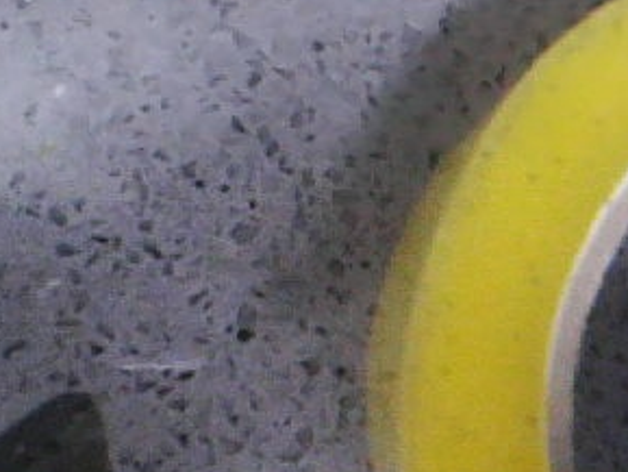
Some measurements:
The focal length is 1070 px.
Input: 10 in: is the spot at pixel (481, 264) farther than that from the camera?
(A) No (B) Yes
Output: A
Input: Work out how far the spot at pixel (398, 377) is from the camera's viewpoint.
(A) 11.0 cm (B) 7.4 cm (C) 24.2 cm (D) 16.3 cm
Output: A
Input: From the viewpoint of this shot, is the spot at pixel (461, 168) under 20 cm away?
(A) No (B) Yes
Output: B
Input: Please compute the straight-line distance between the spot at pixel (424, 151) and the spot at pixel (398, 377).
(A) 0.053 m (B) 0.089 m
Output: A
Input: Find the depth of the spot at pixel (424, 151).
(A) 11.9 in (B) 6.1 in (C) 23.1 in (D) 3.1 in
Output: B
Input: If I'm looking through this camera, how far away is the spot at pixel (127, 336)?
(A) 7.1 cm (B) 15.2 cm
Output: B
